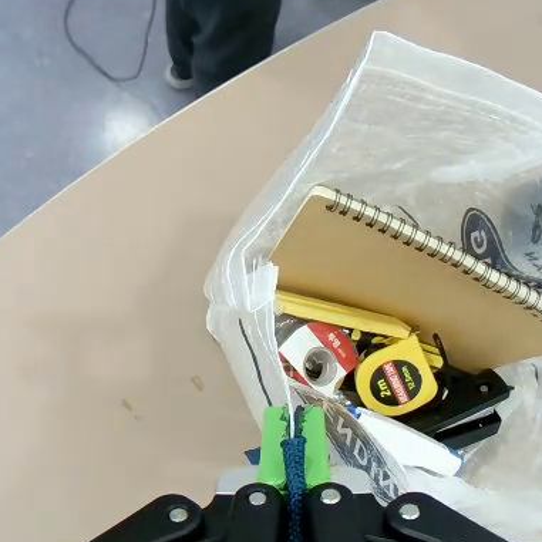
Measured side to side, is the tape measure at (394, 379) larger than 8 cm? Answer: no
